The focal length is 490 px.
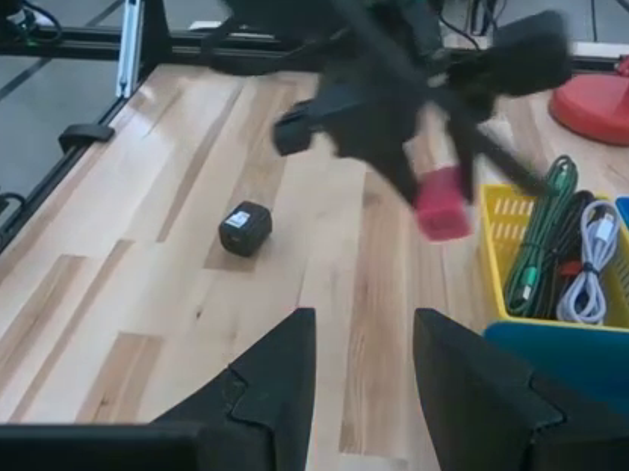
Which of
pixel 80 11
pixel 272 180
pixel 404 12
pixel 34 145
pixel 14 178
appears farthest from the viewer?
pixel 80 11

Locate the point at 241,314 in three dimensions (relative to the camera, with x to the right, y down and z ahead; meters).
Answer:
(-0.058, 0.063, 0.391)

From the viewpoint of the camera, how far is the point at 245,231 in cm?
42.1

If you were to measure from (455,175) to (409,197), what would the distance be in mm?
34

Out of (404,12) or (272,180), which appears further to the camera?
(272,180)

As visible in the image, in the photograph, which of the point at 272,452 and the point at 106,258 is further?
the point at 106,258

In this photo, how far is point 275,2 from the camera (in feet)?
0.705

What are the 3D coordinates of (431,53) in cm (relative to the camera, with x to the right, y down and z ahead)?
(5.8, -9.0, 24.4)

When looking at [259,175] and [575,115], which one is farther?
[575,115]

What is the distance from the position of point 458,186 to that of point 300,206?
19.9 centimetres

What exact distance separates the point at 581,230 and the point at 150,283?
0.350 meters

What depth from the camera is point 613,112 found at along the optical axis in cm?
58.6

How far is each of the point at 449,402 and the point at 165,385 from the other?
29.8cm

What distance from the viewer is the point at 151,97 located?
658mm

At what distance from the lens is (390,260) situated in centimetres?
43.8

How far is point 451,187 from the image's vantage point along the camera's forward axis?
0.329m

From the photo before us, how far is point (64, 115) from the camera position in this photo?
7.511 ft

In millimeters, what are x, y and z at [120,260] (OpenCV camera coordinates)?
(-171, 22, 434)

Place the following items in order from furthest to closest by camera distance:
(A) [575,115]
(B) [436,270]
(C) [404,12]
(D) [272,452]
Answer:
(A) [575,115]
(B) [436,270]
(C) [404,12]
(D) [272,452]

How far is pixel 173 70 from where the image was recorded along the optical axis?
722mm

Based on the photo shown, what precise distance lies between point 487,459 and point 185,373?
31.1 cm

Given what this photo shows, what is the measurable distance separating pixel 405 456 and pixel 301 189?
286 millimetres

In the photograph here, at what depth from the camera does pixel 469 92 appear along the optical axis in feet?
0.933
